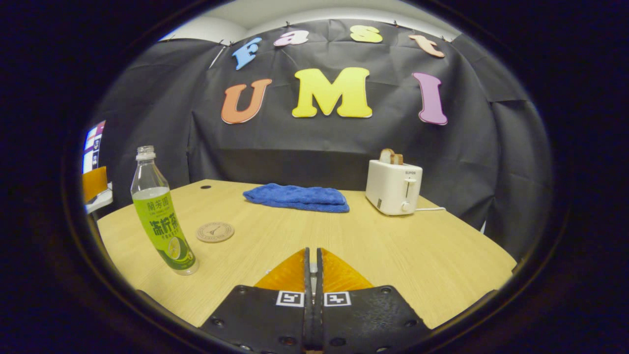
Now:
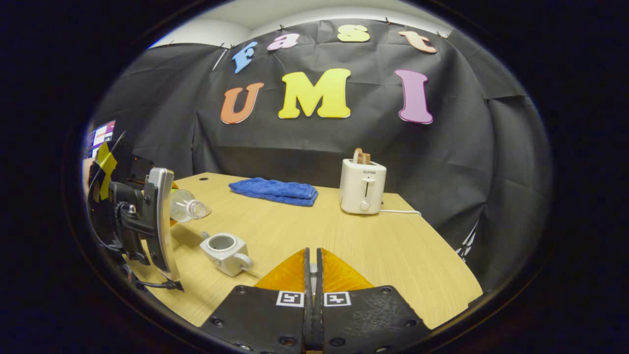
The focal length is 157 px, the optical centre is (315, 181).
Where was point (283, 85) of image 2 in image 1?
[296, 81]
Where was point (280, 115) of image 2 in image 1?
[294, 113]
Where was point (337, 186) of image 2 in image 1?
[362, 188]
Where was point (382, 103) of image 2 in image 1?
[402, 104]
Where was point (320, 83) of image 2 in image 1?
[338, 81]
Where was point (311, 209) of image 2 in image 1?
[349, 215]
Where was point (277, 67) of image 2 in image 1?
[287, 63]
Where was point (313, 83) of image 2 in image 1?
[331, 81]
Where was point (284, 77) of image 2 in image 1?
[297, 74]
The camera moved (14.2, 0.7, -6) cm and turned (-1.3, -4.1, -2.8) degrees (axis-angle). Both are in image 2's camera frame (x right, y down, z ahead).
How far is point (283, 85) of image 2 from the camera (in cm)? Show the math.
Same point in image 1: (296, 81)
Lens distortion: too large to triangulate
Depth ~ 65.5 cm
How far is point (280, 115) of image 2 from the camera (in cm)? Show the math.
Same point in image 1: (294, 113)
Lens distortion: too large to triangulate
Depth ~ 69.3 cm
